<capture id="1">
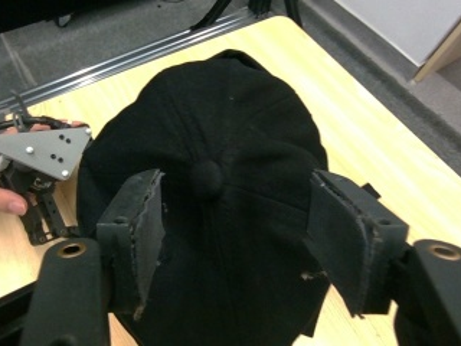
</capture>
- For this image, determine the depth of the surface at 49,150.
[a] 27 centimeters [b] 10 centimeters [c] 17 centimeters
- a
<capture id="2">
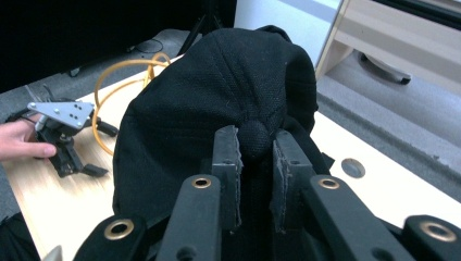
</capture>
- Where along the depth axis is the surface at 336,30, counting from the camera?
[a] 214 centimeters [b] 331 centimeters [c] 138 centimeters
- c
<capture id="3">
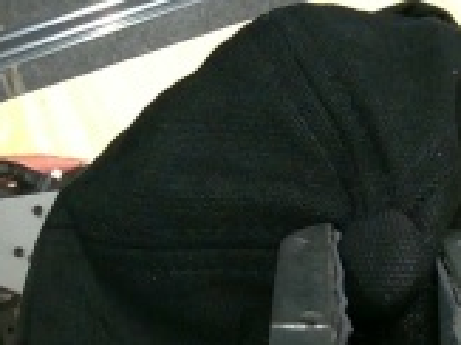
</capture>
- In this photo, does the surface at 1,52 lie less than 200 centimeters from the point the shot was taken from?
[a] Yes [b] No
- a
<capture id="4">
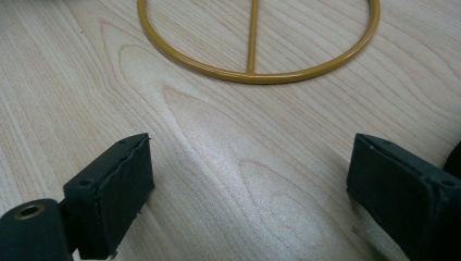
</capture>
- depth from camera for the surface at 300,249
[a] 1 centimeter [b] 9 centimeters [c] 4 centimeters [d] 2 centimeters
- b
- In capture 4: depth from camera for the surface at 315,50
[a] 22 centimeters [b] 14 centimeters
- b
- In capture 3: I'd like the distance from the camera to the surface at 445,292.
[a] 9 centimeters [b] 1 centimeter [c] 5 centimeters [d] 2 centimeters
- a
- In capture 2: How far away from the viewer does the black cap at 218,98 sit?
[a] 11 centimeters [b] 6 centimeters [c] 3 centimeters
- a
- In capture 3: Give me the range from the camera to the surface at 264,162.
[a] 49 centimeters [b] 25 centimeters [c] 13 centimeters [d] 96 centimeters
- c
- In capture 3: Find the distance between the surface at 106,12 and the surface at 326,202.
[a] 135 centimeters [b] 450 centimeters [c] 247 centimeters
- a
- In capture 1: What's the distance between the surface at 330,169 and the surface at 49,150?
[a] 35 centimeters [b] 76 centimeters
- a
